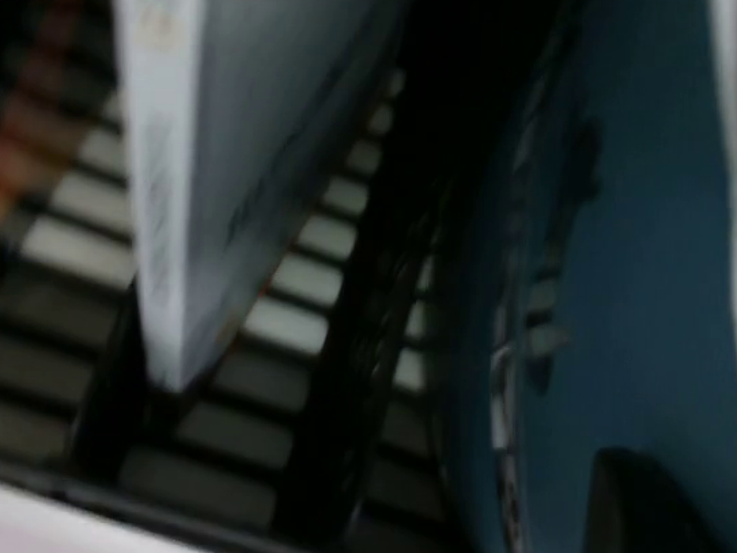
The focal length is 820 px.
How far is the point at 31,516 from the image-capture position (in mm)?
251

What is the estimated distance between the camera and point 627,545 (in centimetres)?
8.8

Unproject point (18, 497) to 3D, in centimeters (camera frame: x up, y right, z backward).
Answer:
(-6.7, -10.6, -25.2)

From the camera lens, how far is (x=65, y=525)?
253mm

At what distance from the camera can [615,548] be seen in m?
0.093

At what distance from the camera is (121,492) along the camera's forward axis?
24.6 centimetres

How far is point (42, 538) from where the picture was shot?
0.250 meters

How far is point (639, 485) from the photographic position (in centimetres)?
9.9

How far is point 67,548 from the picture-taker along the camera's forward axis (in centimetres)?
25.1

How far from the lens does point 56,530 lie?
0.252 metres
